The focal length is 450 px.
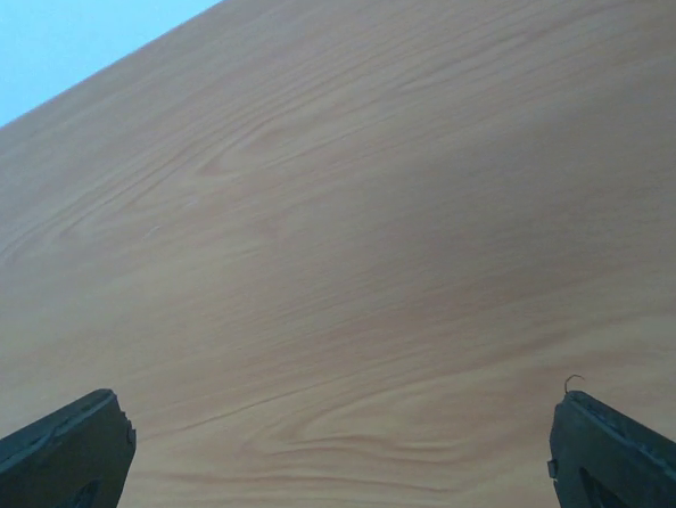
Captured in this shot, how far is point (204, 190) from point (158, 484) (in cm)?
18.9

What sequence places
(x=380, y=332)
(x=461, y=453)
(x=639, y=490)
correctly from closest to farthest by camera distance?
(x=639, y=490) → (x=461, y=453) → (x=380, y=332)

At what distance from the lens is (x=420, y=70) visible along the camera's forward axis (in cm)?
28.3

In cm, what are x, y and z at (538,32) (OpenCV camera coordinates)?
(11.6, -12.8, 25.9)

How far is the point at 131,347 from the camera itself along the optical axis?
287mm

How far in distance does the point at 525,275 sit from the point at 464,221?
4.1 cm

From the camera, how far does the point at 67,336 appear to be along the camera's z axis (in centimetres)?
31.6

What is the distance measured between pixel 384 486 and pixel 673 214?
17.4 centimetres

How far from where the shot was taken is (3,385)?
32.2 cm

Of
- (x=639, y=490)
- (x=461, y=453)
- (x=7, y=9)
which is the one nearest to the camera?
(x=639, y=490)

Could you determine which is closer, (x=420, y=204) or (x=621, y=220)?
(x=621, y=220)

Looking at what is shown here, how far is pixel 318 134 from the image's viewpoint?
0.971ft

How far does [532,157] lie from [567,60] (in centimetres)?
6.4

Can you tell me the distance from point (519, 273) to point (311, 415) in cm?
12.2

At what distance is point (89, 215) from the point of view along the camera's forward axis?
0.363 metres

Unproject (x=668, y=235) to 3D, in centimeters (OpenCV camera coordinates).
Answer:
(14.2, -0.8, 19.1)

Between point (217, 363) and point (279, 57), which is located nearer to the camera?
point (217, 363)

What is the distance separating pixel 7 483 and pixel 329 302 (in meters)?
0.188

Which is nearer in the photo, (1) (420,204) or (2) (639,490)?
(2) (639,490)

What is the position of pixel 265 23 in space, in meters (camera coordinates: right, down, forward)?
(-0.061, -0.193, 0.371)

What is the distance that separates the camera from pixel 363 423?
0.691ft

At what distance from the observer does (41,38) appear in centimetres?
42.6

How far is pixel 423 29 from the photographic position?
296mm
